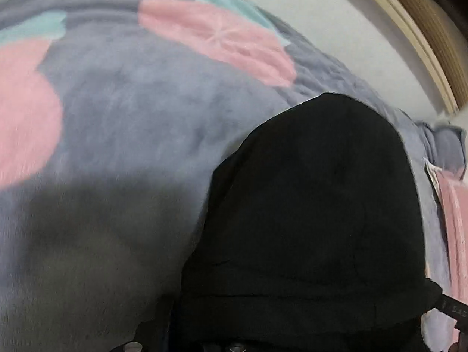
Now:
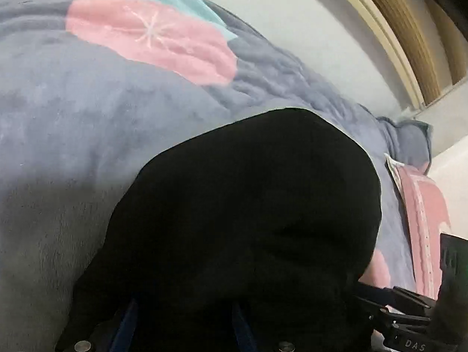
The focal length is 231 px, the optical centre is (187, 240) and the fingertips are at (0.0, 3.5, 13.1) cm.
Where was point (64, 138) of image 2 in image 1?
[172, 116]
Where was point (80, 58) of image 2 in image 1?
[170, 49]
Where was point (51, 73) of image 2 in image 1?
[150, 58]
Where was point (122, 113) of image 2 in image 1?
[218, 102]
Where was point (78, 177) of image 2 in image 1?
[186, 151]
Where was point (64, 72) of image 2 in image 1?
[161, 59]
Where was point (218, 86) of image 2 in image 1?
[284, 88]
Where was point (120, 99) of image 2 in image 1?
[215, 90]
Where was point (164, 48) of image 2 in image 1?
[232, 51]
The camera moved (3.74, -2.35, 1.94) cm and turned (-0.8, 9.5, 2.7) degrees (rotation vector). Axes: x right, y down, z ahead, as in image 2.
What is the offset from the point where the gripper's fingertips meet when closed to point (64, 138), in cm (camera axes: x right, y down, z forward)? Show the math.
Same point in image 1: (172, 116)
Lens distortion: too large to triangulate
Depth ≈ 11.3 cm
Right of the camera ≈ -7.3 cm
Down from the camera ≈ -6.1 cm
From the fingertips = (right, down, depth) − fingertips = (-7.3, -6.1, 11.3) − (0.0, 3.5, 13.1) = (-7.3, -9.6, -1.8) cm
If I closed now, would that point be between the fingertips? no
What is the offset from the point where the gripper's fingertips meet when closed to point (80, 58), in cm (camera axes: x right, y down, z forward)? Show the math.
Same point in image 1: (170, 49)
Lens distortion: too large to triangulate
Depth ≈ 13.1 cm
Right of the camera ≈ -8.9 cm
Down from the camera ≈ -15.2 cm
From the fingertips = (right, down, depth) − fingertips = (-8.9, -15.2, 13.1) − (0.0, 3.5, 13.1) = (-8.9, -18.7, 0.0) cm
If I closed now, would that point be between the fingertips? no
